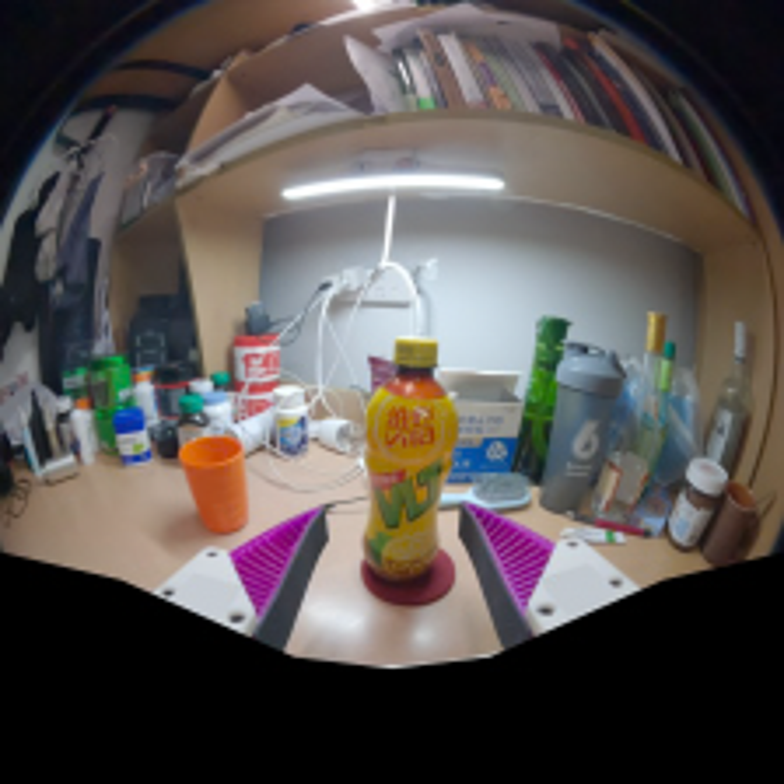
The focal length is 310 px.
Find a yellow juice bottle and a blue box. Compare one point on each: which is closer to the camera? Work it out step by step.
Yellow juice bottle: pixel (407, 460), depth: about 17.8 cm
Blue box: pixel (484, 428), depth: about 40.6 cm
Compare the depths: 17.8 < 40.6
Closer to the camera: yellow juice bottle
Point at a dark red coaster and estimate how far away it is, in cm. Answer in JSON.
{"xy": [411, 579], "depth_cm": 23.0}
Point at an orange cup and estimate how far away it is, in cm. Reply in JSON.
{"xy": [218, 481], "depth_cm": 25.2}
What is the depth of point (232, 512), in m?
0.273
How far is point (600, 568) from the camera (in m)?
0.067
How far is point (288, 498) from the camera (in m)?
0.365
